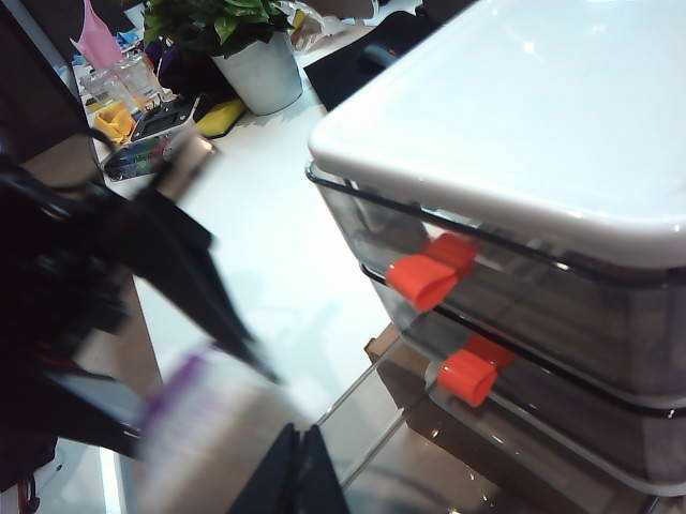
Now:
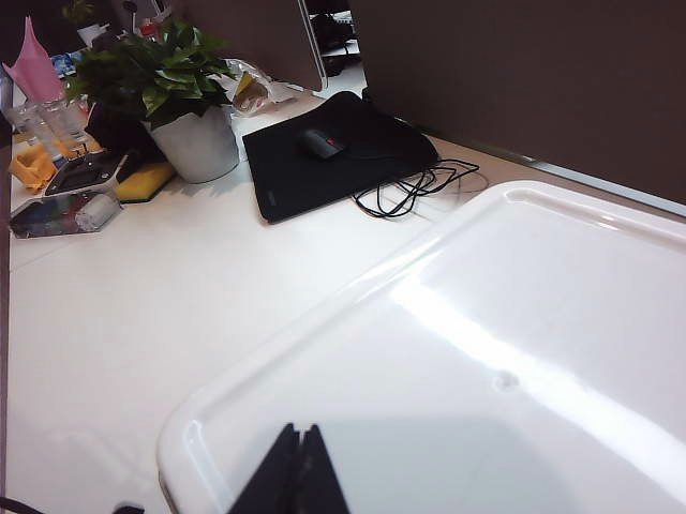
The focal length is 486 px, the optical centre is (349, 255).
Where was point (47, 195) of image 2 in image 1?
[133, 141]
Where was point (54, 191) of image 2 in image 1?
[138, 137]
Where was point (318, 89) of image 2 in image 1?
[370, 16]
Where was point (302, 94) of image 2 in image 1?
[354, 27]
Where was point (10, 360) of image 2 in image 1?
hidden
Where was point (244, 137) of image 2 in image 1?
[305, 68]
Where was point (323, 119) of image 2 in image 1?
[381, 35]
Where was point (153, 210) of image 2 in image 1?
[231, 141]
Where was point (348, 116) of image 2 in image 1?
[405, 30]
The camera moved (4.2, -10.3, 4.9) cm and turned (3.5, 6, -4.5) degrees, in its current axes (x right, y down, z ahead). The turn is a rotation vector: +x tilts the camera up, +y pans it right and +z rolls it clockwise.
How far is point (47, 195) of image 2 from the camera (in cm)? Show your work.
Same point in image 1: (133, 141)
Lens distortion: small
Without the rotation = (133, 141) rotated by (-3.5, -6, 4.5) degrees = (82, 148)
Parallax in y = 148 - 195 = -47 px
Pixels from centre = 148 - 255 = -107 px
Depth = (focal length · move down - pixels from centre · move ahead) / parallax = (486 · (-10.3) - (-107) · 4.9) / (-47) = (-5005.8 - (-524.3)) / (-47) = -4481.5 / (-47) = 95.4 cm
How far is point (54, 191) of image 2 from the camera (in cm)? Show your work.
Same point in image 1: (138, 137)
Lens distortion: small
Without the rotation = (138, 137) rotated by (-3.5, -6, 4.5) degrees = (87, 144)
Parallax in y = 144 - 191 = -47 px
Pixels from centre = 144 - 255 = -111 px
Depth = (focal length · move down - pixels from centre · move ahead) / parallax = (486 · (-10.3) - (-111) · 4.9) / (-47) = (-5005.8 - (-543.9)) / (-47) = -4461.9 / (-47) = 94.9 cm
